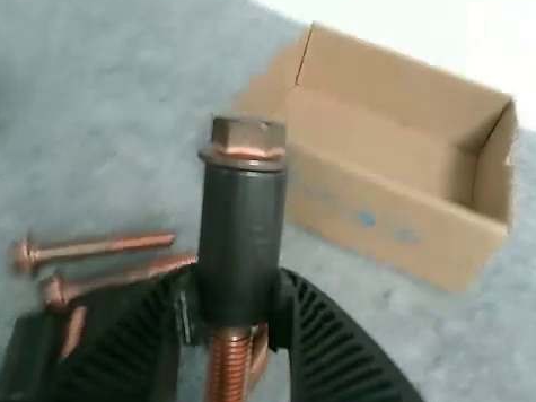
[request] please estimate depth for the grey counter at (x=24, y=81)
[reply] The camera is 33.1 centimetres from the grey counter at (x=24, y=81).
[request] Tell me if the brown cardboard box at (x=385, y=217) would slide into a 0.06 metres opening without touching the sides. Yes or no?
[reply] no
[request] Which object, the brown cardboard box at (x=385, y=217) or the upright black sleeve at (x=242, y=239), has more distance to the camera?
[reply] It would be the brown cardboard box.
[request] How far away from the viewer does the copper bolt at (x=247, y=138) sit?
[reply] 10.2 centimetres, roughly.
